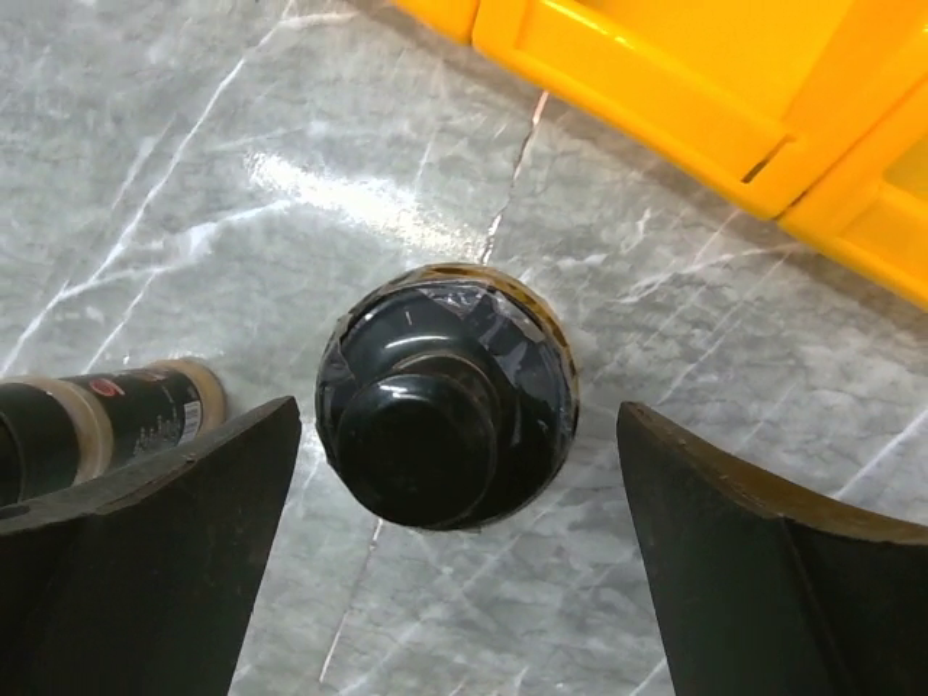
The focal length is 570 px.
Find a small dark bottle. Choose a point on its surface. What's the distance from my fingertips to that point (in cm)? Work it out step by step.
Where the fingertips would meet: pixel (454, 416), depth: about 14.9 cm
Small dark bottle: pixel (450, 405), depth: about 8.5 cm
Ahead = object depth - fingertip depth = 8.5 - 14.9 = -6.4 cm
Right of the fingertips: about 0.2 cm
Down from the fingertips: about -1.0 cm
Straight-line distance = sqrt(ahead^2 + right^2 + down^2) = sqrt((-6.4)^2 + 0.2^2 + (-1.0)^2) = 6.5 cm
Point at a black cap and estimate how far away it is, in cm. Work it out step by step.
Pixel: (416, 431)
Opposite edges: (337, 448), (495, 448)
Apparent span = 495 - 337 = 158 px
True span: about 2.6 cm
Depth = focal length * true span / apparent span = 570 * 2.6 / 158 = 9.4 cm
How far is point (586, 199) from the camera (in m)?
0.222
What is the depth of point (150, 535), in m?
0.085
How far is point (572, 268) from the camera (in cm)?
22.3
